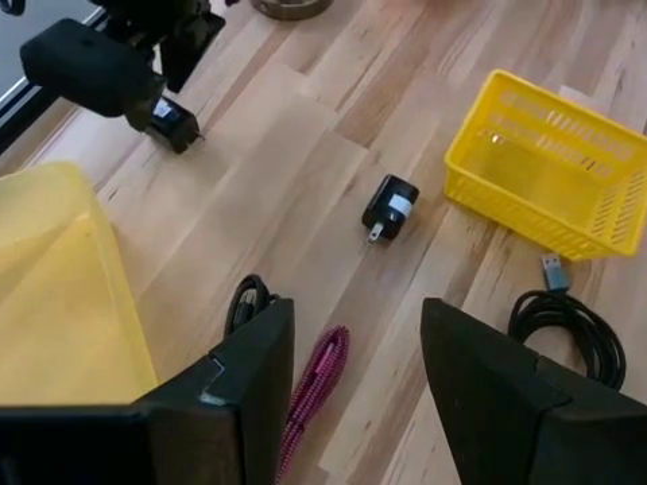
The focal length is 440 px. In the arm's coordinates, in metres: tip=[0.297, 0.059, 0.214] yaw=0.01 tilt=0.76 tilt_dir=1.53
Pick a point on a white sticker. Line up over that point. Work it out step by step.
White sticker: at (402, 205)
Spot straight below the gripper: (328, 395)
Offset right in the image ≈ 0.058 m
Offset up in the image ≈ 0.143 m
Image right, in the arm's axes = (cos(yaw), sin(yaw)) = (cos(0.01), sin(0.01)) = (1.000, 0.010)
Image up, in the arm's axes = (-sin(yaw), cos(yaw)) = (-0.010, 1.000)
Move = offset right × image right + offset up × image up = 0.058 × (1.000, 0.010) + 0.143 × (-0.010, 1.000) = (0.057, 0.144) m
Goal = tip + move = (0.297, 0.059) + (0.057, 0.144) = (0.354, 0.203) m
Distance to move = √(0.057² + 0.144²) = 0.155 m
Lined up before moving (within 0.02 m)? 0.155 ≥ 0.02, so no
